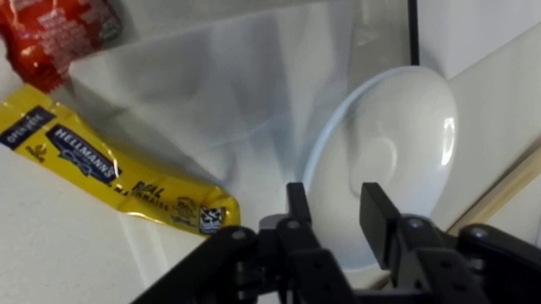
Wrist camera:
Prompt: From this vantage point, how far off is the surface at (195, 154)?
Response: Roughly 0.155m from the viewpoint.

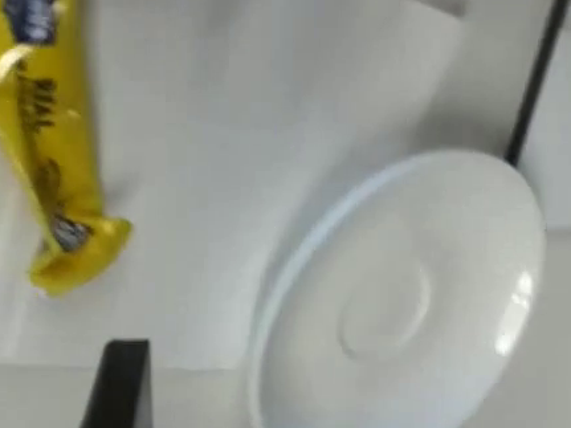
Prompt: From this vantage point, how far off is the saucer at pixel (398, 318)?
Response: Roughly 0.332m from the viewpoint.

